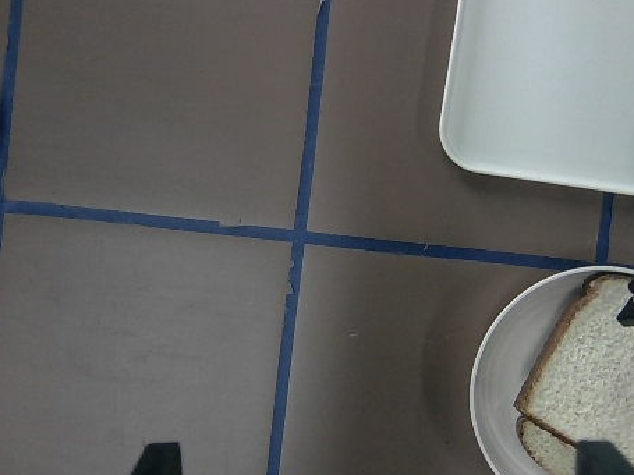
| the point at 140,112 observed depth | 0.51 meters |
| sensor-to-point at 160,211 distance | 0.51 meters |
| camera-to-point at 27,230 distance | 0.52 meters |
| straight-line distance the point at 160,211 to the point at 140,112 | 0.08 meters |
| distance from camera to the point at 135,337 | 0.52 meters |
| depth reading for the point at 388,294 | 0.52 meters |
